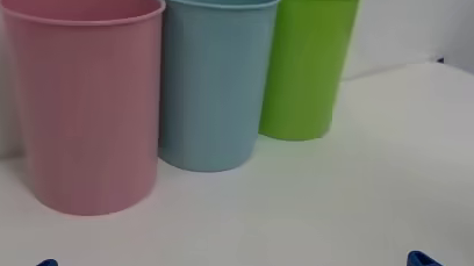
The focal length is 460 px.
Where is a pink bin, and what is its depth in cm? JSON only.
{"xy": [83, 99], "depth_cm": 44.1}
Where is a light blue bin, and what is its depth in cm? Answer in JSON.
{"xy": [213, 74], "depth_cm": 53.9}
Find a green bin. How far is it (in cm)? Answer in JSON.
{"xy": [306, 56], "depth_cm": 63.2}
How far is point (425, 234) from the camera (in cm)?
53.7
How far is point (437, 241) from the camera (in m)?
0.528
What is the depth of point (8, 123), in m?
0.577
